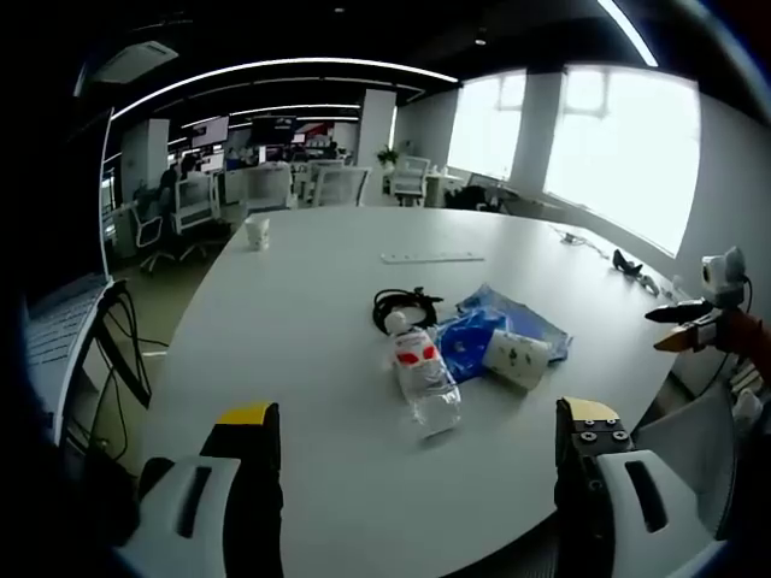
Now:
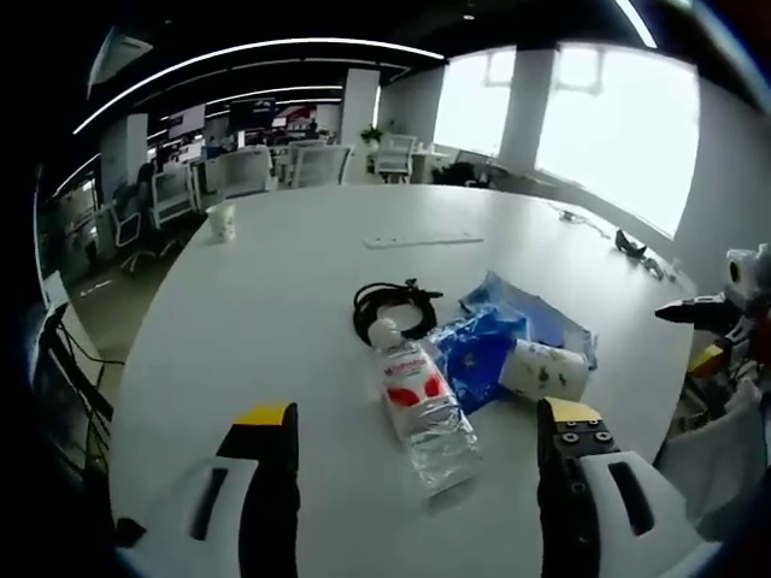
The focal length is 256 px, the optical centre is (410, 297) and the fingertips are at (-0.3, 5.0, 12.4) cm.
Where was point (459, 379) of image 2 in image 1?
[451, 358]
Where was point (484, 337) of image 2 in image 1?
[471, 329]
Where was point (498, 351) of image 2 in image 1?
[481, 340]
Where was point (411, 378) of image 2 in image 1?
[414, 346]
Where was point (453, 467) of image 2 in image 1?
[444, 418]
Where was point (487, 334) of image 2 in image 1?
[473, 327]
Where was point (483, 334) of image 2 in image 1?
[470, 327]
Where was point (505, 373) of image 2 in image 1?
[486, 356]
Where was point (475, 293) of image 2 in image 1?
[469, 299]
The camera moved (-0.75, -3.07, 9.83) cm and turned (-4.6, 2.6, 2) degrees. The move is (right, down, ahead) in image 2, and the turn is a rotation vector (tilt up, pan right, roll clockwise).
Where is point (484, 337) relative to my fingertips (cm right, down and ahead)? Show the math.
Match in image 1: (471, 329)
Lens distortion: small
Without the rotation = (471, 329) rotated by (4.6, -2.6, -2) degrees = (459, 306)
Parallax in y = 306 - 337 = -31 px
Pixels from centre = 306 - 297 = 9 px
Depth = (focal length × move down - pixels from centre × move ahead) / parallax = (256 × (-3.07) - 9 × 9.83) / (-31) = (-785.92 - 88.47) / (-31) = -874.39 / (-31) = 28.2 cm
Right of the camera ≈ 8.5 cm
Down from the camera ≈ 4.6 cm
From the fingertips = (right, down, depth) - fingertips = (8.5, 4.6, 28.2) - (-0.3, 5.0, 12.4) = (8.8, -0.4, 15.8) cm
Between the fingers? no
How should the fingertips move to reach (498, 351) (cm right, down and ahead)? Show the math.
Match in image 1: (481, 340)
Lens distortion: small
Without the rotation = (481, 340) rotated by (4.6, -2.6, -2) degrees = (469, 316)
Parallax in y = 316 - 351 = -35 px
Pixels from centre = 316 - 297 = 19 px
Depth = (focal length × move down - pixels from centre × move ahead) / parallax = (256 × (-3.07) - 19 × 9.83) / (-35) = (-785.92 - 186.77) / (-35) = -972.69 / (-35) = 27.8 cm
Right of the camera ≈ 10.1 cm
Down from the camera ≈ 6.2 cm
From the fingertips = (right, down, depth) - fingertips = (10.1, 6.2, 27.8) - (-0.3, 5.0, 12.4) = (10.4, 1.2, 15.4) cm
Between the fingers? no
